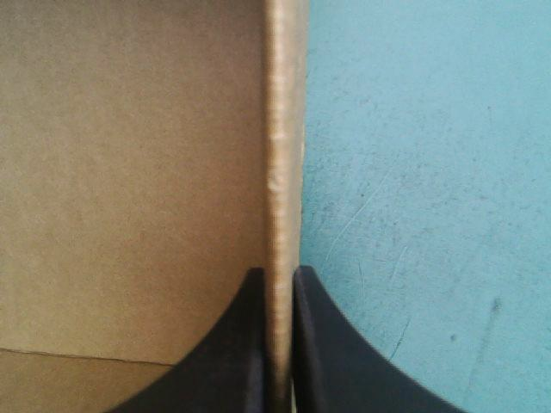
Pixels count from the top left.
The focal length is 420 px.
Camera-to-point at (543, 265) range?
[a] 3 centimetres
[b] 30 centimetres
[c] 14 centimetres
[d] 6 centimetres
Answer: b
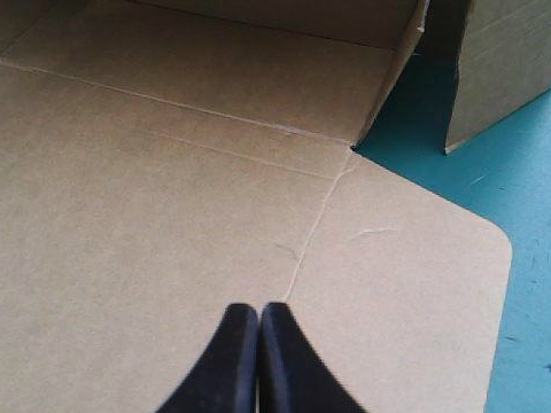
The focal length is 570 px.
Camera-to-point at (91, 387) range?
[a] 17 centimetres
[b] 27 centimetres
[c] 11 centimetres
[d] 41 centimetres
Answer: b
